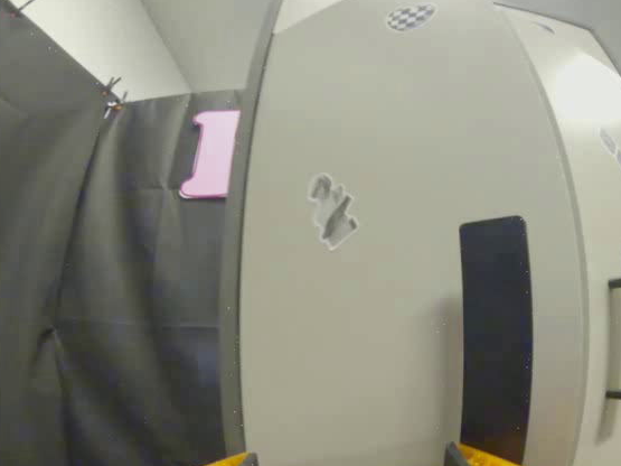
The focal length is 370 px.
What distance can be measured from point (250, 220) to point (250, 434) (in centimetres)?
23.9

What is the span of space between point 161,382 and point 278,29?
98.3cm

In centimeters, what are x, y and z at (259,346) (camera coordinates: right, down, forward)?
(-4.8, 11.4, 30.4)

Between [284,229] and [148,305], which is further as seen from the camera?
[148,305]

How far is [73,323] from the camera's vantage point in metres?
0.863

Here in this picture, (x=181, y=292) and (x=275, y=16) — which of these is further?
(x=181, y=292)

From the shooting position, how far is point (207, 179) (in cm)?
111.4

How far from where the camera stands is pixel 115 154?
1.121 meters

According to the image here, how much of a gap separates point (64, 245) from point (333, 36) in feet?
3.338

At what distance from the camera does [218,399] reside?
0.878 m

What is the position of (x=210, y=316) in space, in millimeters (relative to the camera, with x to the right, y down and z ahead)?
(-286, 260, 960)

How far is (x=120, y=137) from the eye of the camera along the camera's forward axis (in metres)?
1.154

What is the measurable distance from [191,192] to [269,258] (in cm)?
86.2

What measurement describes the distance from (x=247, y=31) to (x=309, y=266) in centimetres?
298.7

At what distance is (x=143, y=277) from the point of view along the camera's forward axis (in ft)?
3.183

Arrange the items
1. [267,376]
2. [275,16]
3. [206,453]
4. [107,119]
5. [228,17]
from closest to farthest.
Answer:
[267,376] < [275,16] < [206,453] < [107,119] < [228,17]

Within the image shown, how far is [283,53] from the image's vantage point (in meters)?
0.414

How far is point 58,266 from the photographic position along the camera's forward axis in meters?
0.892

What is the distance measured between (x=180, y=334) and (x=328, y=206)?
82.6 cm

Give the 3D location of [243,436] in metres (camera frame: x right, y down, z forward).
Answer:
(-0.071, 0.221, 0.292)

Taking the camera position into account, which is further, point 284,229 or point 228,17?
point 228,17

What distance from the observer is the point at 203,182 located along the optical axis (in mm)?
1110

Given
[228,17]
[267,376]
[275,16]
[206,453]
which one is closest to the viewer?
[267,376]
